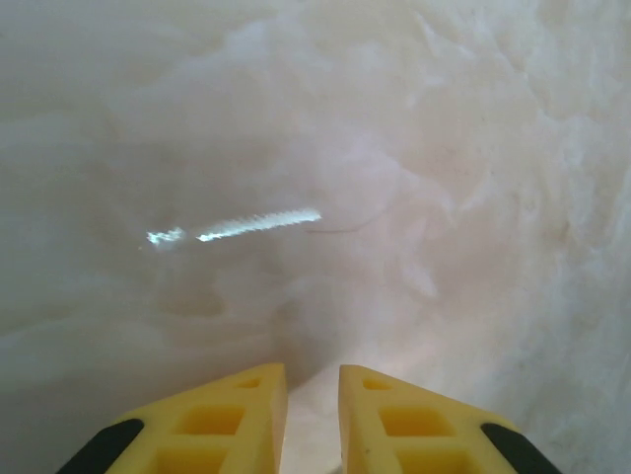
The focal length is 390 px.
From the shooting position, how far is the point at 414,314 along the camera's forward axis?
0.12 m

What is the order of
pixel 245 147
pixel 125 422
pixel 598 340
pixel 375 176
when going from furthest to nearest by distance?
pixel 598 340
pixel 375 176
pixel 245 147
pixel 125 422

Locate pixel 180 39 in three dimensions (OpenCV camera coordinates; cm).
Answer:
(-2.5, -4.0, 7.6)

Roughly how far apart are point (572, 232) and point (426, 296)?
9.2cm

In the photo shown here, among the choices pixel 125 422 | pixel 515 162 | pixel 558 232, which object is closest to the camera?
pixel 125 422

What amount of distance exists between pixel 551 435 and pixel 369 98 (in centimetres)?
16.9

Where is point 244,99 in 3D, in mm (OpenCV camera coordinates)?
(-14, -31, 84)

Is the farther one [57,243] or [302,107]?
[302,107]

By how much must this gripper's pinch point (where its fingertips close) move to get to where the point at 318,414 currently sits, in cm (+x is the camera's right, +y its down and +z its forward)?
(0.2, 1.1, 0.8)

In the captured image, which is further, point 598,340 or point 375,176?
point 598,340

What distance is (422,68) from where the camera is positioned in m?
0.11

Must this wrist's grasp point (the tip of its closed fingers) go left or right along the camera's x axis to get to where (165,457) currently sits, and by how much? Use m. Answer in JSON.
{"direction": "left", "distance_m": 0.023}

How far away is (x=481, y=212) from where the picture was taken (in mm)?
131

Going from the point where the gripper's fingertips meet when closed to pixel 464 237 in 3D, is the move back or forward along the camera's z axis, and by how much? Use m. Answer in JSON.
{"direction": "forward", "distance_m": 0.034}

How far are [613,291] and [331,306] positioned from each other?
174 millimetres

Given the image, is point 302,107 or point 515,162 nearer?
point 302,107

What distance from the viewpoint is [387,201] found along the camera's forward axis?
10.8 cm

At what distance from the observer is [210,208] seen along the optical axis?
82 mm

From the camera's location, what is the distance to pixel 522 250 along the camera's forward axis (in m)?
0.15

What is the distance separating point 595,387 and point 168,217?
0.22m

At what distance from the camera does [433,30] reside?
112 millimetres

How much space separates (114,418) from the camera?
75 mm

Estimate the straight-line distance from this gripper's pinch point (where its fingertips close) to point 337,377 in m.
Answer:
0.01

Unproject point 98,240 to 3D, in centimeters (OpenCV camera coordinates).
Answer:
(-3.9, 0.0, 7.1)

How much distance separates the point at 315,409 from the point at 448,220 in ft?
0.23

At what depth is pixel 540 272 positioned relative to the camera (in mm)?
154

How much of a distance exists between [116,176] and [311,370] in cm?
6.4
